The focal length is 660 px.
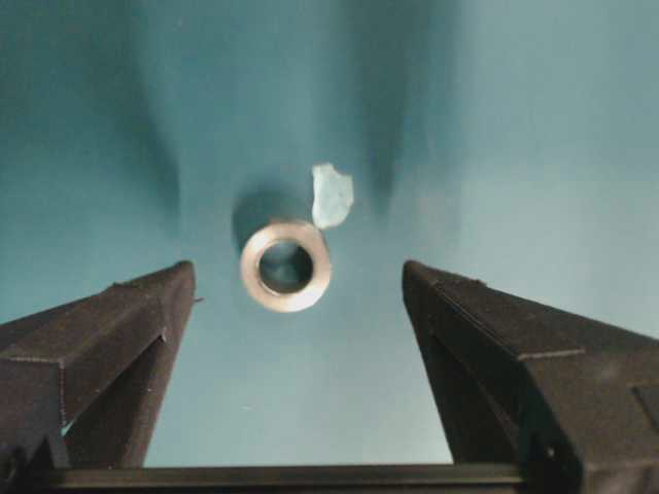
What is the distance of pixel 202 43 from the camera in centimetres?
17.8

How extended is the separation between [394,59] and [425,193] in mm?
39

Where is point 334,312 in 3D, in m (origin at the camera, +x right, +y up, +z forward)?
(0.005, -0.021, 0.196)

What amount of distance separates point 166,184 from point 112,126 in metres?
0.022

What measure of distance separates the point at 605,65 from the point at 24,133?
16.3cm

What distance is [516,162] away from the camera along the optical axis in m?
0.186

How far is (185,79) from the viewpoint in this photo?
7.09 inches

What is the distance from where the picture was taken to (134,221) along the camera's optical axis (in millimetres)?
189

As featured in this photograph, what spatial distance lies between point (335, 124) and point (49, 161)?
0.081 metres

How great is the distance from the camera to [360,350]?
19.9 cm

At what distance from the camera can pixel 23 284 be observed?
0.633 ft

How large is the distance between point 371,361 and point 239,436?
4.8 centimetres

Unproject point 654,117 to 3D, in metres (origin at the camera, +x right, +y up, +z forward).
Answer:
(0.095, 0.035, 0.183)

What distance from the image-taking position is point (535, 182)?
187mm

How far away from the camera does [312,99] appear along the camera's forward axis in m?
0.181

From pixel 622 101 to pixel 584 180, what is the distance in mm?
24

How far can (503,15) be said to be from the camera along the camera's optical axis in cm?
17.7

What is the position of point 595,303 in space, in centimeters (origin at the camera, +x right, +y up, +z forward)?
(8.3, -1.8, 19.5)
